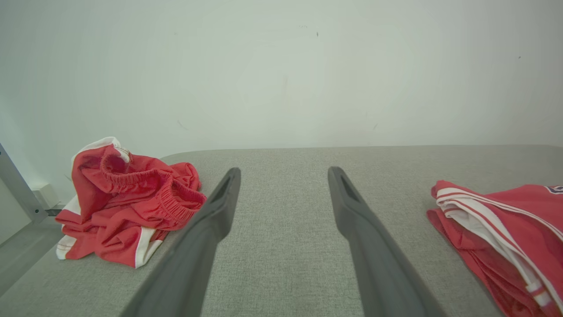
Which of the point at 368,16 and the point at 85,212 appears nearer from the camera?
the point at 85,212

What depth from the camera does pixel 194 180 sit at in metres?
0.335

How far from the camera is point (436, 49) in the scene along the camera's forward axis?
21.31 inches

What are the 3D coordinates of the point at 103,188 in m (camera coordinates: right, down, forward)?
(-0.208, 0.024, 0.241)

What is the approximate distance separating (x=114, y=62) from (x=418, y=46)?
81.4cm

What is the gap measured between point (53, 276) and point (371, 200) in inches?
15.94

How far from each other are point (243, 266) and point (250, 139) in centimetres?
46.9

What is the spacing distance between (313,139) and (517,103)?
0.612 m

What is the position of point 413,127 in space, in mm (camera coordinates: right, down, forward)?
(395, -121, 630)

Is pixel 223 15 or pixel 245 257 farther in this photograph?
pixel 223 15

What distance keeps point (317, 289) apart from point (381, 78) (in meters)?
0.569

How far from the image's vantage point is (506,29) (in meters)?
0.516

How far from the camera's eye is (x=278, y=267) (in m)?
0.221

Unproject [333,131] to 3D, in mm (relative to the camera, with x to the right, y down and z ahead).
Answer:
(154, -108, 638)

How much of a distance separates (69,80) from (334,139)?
2.606 feet

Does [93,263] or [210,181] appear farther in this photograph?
[210,181]

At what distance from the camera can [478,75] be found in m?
0.566

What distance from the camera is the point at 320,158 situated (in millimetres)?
428

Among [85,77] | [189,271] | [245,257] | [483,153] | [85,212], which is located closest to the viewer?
[189,271]

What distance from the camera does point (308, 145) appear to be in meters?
0.658

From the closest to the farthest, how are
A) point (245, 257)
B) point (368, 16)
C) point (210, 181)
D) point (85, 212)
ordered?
point (245, 257) → point (85, 212) → point (210, 181) → point (368, 16)

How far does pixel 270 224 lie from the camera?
0.270 meters

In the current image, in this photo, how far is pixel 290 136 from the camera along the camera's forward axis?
64.4cm
